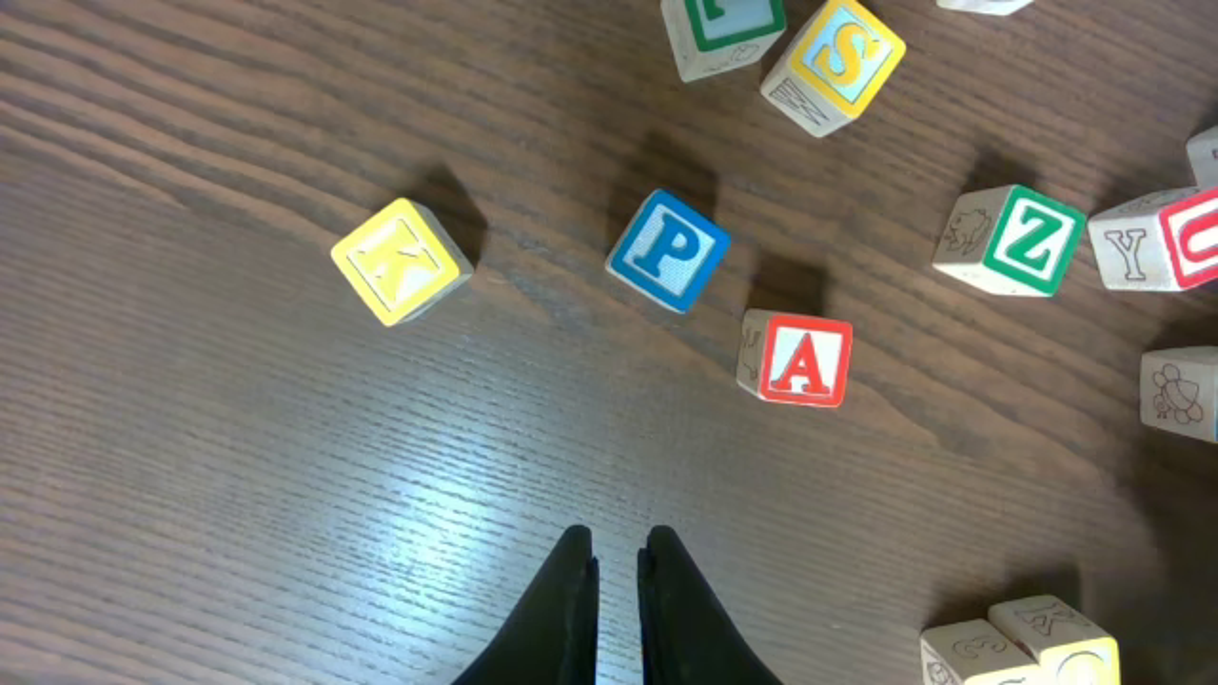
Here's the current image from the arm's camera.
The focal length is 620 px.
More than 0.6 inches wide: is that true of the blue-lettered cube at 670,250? yes
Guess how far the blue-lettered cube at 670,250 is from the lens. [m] 0.199 metres, roughly.
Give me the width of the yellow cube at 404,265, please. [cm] About 3.3 centimetres, judging by the image.
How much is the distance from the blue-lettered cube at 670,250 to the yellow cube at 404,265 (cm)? Roughly 8.4 centimetres in a straight line.
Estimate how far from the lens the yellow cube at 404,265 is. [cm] 19.3 centimetres.
